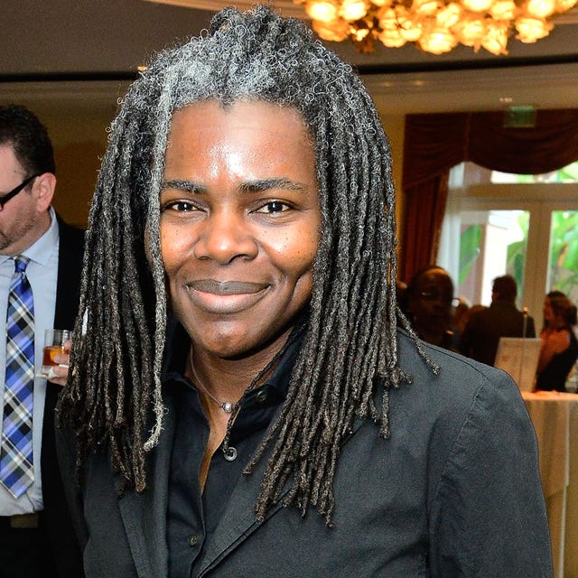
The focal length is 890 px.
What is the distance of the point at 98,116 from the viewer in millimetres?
9094

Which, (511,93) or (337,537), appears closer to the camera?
(337,537)

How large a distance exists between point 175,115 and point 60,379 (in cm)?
137

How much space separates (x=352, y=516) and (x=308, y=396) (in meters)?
0.15

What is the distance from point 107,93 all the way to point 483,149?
3708 mm

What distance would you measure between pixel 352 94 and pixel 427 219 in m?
8.35

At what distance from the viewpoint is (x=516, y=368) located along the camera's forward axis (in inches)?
180

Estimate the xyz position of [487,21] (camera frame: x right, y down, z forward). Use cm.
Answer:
(111, -150, 495)

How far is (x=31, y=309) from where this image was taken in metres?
2.58

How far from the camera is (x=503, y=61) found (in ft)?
23.2

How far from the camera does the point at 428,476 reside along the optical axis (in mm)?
1056

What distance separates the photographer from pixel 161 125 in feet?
3.57

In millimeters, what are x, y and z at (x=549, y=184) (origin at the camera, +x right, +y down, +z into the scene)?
(2694, -1079, 9164)

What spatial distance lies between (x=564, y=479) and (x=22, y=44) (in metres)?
5.53

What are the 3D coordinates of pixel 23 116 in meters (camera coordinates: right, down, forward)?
(-0.85, -0.55, 2.84)

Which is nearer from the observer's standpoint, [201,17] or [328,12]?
[328,12]

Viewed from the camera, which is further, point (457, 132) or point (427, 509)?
point (457, 132)

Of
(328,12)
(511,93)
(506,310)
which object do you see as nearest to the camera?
(328,12)

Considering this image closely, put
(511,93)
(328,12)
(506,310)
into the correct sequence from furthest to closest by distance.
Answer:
(511,93) > (506,310) > (328,12)

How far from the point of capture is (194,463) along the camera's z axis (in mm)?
1175

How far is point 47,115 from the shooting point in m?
8.99

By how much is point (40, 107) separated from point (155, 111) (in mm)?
8063

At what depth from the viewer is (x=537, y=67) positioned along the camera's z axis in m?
7.09
